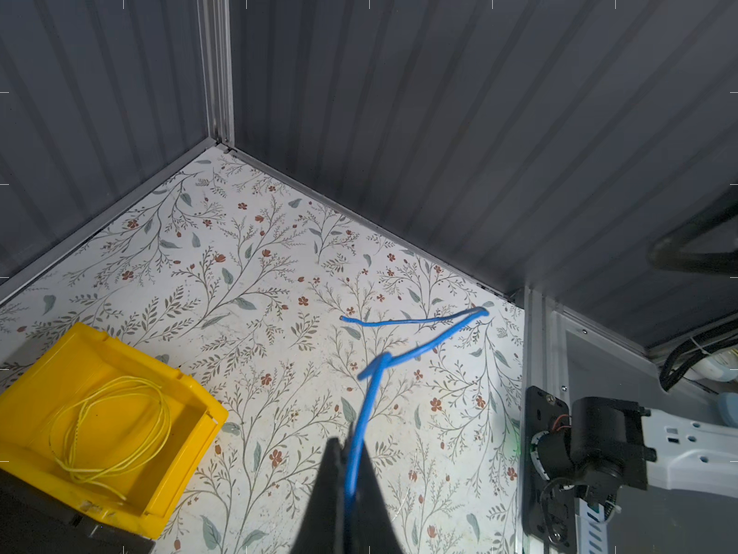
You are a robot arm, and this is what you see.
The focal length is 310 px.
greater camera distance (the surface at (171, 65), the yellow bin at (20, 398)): the surface at (171, 65)
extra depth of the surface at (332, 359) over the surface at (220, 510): 13 centimeters
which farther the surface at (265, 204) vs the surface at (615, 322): the surface at (615, 322)
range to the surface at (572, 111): 45 centimeters
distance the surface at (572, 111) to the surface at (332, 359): 47 centimeters
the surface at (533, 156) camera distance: 51 centimeters
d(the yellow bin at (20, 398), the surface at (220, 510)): 22 centimeters
